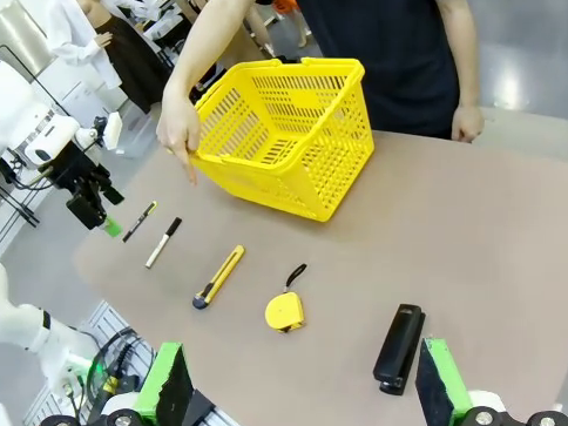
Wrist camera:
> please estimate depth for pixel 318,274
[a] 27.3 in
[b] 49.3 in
a
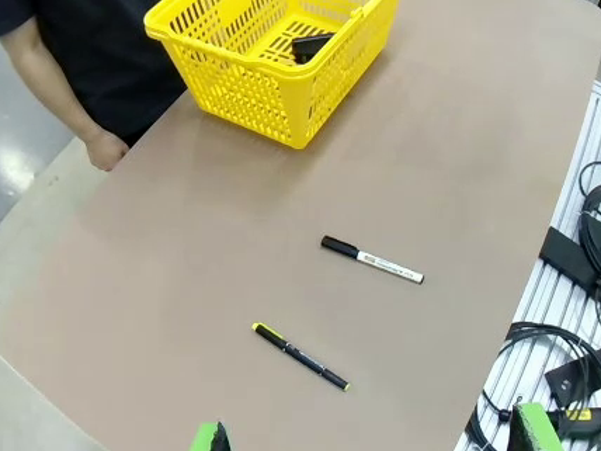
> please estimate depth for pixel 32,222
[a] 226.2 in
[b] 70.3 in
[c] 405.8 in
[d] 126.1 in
b
